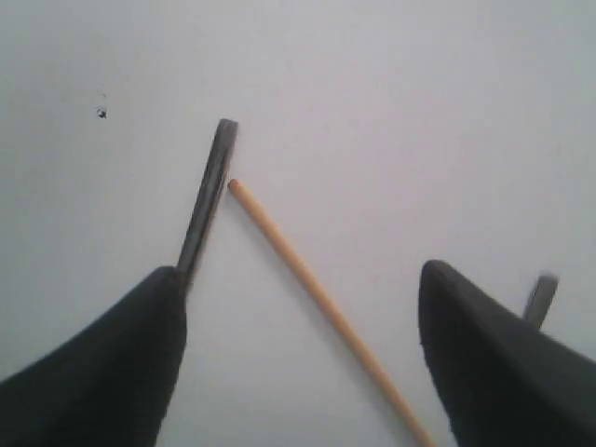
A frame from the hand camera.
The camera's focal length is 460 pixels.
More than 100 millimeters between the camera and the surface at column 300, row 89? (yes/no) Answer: Yes
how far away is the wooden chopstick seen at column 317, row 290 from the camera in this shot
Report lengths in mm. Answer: ~251 millimeters
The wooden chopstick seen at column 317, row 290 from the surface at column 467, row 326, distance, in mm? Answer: ~165 millimeters
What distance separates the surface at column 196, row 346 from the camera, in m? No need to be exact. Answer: ~0.25 meters
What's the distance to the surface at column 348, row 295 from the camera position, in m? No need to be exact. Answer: ~0.25 meters
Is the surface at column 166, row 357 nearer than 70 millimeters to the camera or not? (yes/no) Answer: No
